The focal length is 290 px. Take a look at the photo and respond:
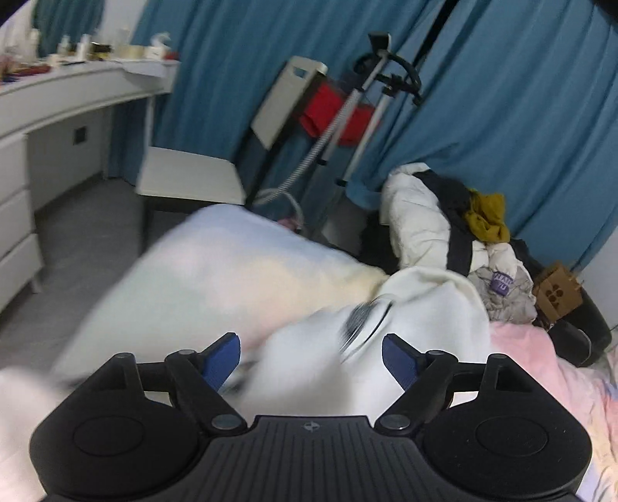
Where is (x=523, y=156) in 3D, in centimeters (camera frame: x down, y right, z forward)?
(-59.4, 109.1, 114.7)

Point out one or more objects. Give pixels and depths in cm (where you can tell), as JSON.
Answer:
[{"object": "white chair", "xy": [193, 178], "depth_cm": 103.0}, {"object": "white dresser", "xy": [58, 97]}]

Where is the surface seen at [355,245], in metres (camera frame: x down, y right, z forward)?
(-0.126, 0.213, 1.486)

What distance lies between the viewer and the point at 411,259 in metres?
0.94

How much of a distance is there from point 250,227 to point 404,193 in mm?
802

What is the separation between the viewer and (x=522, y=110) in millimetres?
1010

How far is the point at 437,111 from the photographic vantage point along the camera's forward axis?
3.676 feet

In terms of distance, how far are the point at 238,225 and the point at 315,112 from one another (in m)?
0.82

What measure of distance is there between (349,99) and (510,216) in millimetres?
1098

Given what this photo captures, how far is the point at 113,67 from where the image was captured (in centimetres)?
76.1

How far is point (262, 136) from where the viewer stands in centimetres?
98.5

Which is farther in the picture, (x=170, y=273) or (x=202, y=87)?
(x=202, y=87)

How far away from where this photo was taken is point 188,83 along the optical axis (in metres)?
1.16

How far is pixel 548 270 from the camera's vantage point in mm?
1337

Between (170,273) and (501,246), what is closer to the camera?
(170,273)

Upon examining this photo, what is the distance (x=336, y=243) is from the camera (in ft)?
5.02

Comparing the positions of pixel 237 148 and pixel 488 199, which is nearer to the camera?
pixel 488 199

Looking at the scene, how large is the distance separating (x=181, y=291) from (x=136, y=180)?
152.8 cm
